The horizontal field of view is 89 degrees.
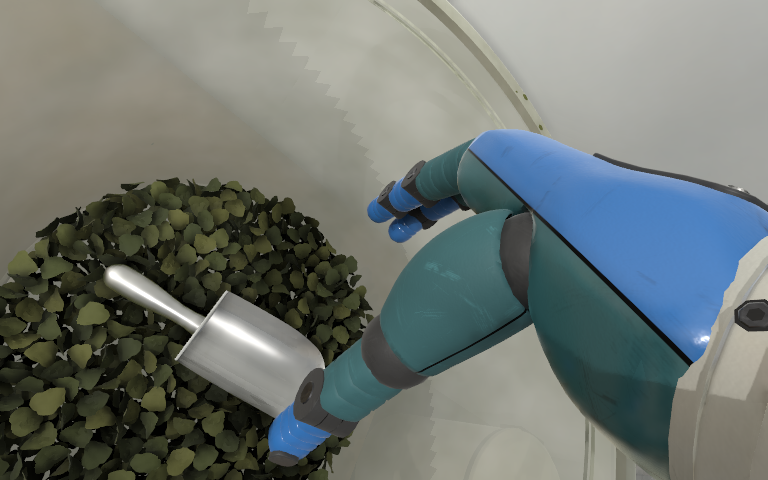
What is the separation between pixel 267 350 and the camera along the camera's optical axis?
0.378 meters

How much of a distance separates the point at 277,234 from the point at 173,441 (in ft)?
0.697

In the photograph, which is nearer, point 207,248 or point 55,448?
point 55,448

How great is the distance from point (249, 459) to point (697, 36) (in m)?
0.457

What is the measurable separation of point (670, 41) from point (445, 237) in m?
0.264

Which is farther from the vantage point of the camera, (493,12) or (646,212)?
(493,12)

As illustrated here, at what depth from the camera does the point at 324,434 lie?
4.92 inches

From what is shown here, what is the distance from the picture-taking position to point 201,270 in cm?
36.3

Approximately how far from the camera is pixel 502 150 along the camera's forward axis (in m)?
0.109

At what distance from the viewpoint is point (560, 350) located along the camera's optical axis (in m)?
0.069

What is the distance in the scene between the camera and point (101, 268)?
319mm

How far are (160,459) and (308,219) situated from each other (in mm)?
260

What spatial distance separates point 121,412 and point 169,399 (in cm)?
3.7

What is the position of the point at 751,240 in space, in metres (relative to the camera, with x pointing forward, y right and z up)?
(0.055, 0.052, 0.000)

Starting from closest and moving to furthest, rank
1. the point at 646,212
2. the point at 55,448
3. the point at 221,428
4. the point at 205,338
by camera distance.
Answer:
the point at 646,212, the point at 55,448, the point at 221,428, the point at 205,338

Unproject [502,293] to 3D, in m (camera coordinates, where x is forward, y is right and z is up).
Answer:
(0.082, 0.025, -0.011)

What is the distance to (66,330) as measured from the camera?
0.996 ft

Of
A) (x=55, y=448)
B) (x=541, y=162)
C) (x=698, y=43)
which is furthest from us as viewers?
(x=55, y=448)

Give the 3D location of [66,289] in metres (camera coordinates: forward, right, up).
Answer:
(0.312, -0.254, -0.040)

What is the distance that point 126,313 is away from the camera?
0.325m

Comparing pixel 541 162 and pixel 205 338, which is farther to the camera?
pixel 205 338

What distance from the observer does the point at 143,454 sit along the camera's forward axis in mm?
297
